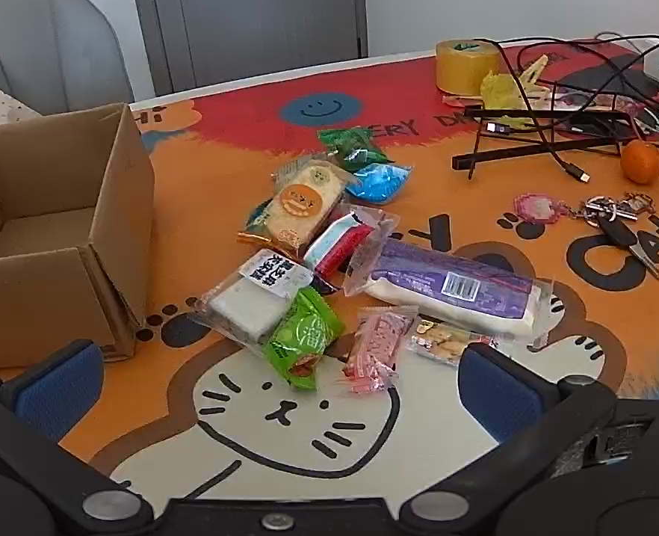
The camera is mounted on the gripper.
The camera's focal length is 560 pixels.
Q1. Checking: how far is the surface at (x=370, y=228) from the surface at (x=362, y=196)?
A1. roughly 5.6 centimeters

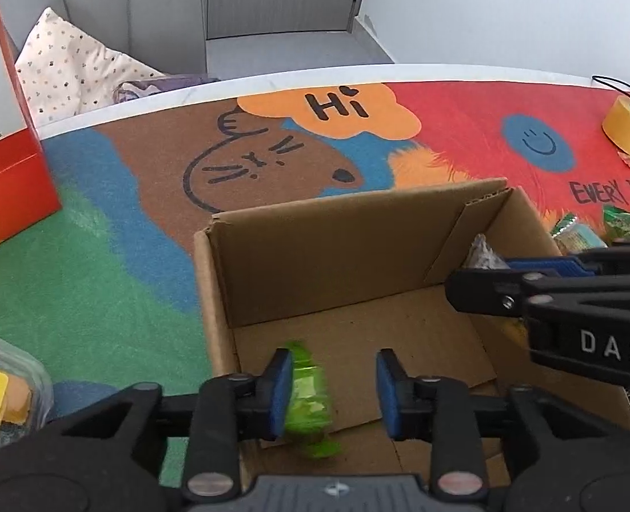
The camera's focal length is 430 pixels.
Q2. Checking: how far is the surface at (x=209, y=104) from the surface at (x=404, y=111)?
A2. roughly 18.5 centimeters

